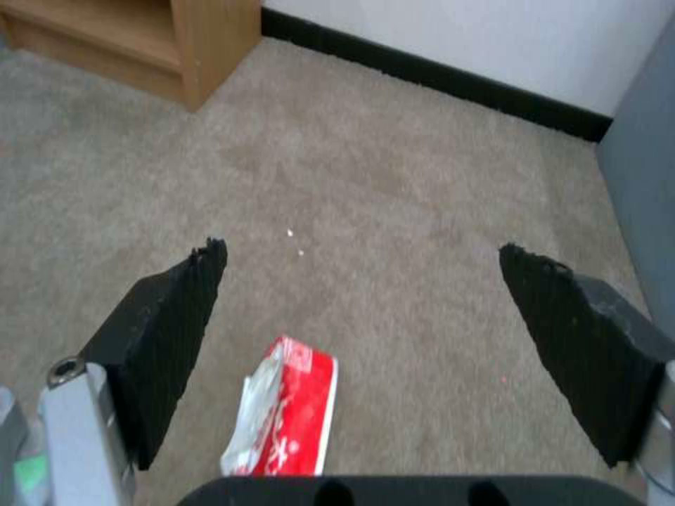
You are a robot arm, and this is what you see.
- Is the spot at (275, 256) less than 0.2 metres away from where the picture was taken? Return JSON.
- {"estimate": false}
- Estimate the camera's range to the spot at (586, 203). I need it in meters. Return JSON.
- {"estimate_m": 0.654}
- Looking at this photo, is the spot at (610, 195) or the spot at (338, 384) farther from where the picture was taken? Return JSON.
- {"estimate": "spot at (610, 195)"}
- Checking: how far is the spot at (67, 292) from my camera right now, in meters? Return JSON.
- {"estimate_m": 0.407}
- What distance is the spot at (494, 362) from the camera at, in meters? Return JSON.
- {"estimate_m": 0.433}
- Checking: how far is the spot at (375, 377) from my camera right now, in meters? Return JSON.
- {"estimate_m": 0.401}
- The spot at (610, 195) is how far from the spot at (67, 292), in meters? Return JSON.
- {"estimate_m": 0.912}
